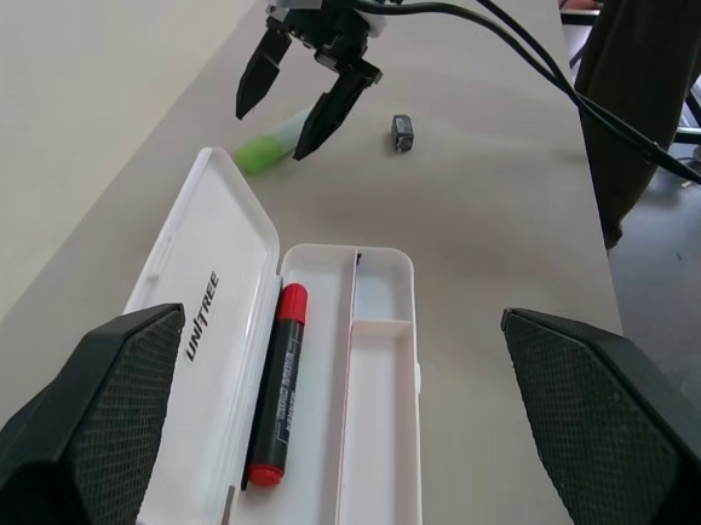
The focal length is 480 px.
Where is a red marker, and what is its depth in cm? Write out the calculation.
Pixel: (280, 374)
Edge pixels: (263, 485), (294, 284)
Size in the image = sqrt((294 - 263)**2 + (485 - 284)**2) = 203 px
Real size ~ 11.7 cm
Distance from the camera = focal length * real size / size in the image = 480 * 11.7 / 203 = 27.7 cm
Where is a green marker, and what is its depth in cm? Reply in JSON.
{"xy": [271, 145], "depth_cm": 38.7}
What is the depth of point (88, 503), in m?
0.060
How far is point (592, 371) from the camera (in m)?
0.071
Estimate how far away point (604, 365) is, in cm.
6.9
